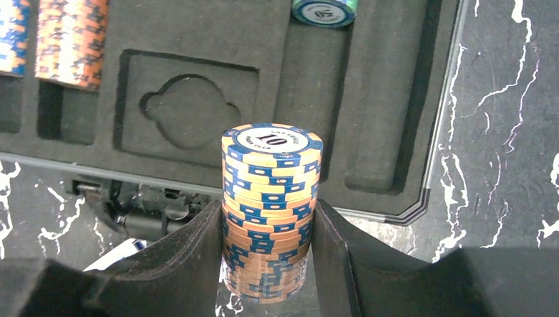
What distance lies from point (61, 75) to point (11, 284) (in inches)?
7.62

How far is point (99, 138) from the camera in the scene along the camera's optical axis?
0.201m

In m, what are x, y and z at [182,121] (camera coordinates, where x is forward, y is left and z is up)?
(0.221, 0.069, 0.026)

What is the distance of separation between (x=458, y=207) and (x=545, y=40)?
14.5cm

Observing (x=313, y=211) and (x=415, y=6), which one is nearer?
(x=313, y=211)

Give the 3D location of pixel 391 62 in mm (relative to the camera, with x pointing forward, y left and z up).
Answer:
(219, -78, 67)

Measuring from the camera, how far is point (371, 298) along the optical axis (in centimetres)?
6.0

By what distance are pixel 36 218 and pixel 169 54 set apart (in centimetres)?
19.2

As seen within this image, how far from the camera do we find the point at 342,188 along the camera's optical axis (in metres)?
0.202

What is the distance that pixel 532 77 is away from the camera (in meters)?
0.248

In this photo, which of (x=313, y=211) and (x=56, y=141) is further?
(x=56, y=141)

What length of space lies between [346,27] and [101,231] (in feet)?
0.831

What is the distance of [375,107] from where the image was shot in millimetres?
221

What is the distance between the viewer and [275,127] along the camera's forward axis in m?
0.134

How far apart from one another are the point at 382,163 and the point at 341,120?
0.167ft

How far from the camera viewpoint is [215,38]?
7.70 inches

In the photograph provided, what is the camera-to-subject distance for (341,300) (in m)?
0.084

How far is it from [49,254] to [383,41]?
12.69 inches

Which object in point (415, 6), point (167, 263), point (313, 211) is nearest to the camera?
point (167, 263)

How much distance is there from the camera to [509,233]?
0.256m

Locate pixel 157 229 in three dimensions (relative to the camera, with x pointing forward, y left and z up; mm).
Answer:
(235, 94, -55)

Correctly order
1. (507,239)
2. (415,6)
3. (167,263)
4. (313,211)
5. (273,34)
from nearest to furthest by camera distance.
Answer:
1. (167,263)
2. (313,211)
3. (273,34)
4. (415,6)
5. (507,239)

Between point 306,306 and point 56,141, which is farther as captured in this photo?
point 306,306
